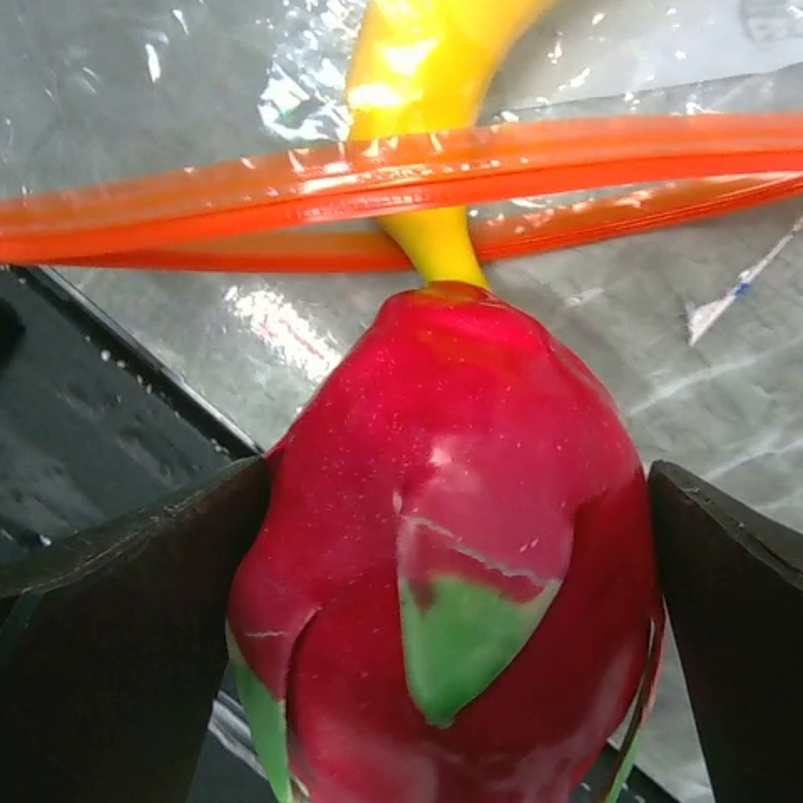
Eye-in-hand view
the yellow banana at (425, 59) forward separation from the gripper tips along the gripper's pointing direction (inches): 3
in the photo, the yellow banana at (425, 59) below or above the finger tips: above
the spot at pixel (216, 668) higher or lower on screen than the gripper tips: lower
